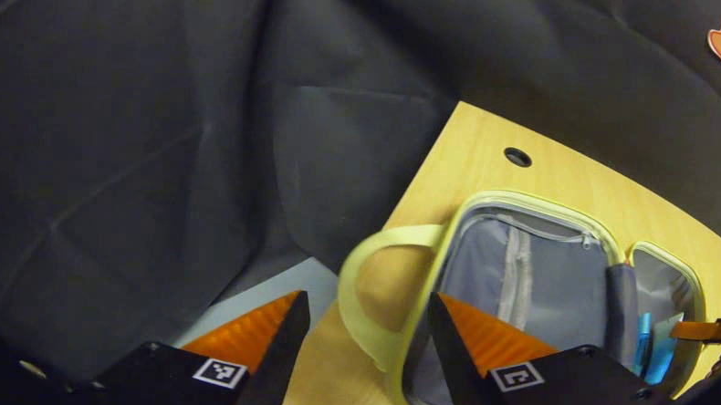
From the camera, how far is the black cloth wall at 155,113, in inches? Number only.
16.3
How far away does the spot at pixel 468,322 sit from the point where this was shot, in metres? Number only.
0.114
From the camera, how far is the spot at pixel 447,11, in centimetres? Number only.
44.8
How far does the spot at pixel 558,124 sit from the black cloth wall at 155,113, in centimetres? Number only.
83.7
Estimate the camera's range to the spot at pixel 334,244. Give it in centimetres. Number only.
105.4
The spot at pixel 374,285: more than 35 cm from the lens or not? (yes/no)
No.
